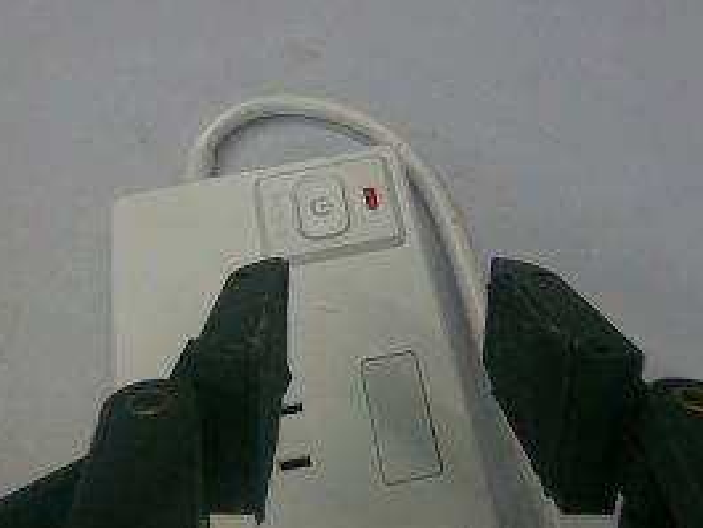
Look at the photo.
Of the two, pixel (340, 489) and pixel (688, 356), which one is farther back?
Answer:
pixel (688, 356)
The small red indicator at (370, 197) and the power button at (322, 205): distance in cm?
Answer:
1.3 cm
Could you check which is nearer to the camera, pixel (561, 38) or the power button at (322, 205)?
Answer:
the power button at (322, 205)
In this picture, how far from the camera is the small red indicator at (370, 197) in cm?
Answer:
15.8 cm
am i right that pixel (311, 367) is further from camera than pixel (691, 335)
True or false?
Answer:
false
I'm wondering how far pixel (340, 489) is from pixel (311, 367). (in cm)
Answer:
2.9 cm
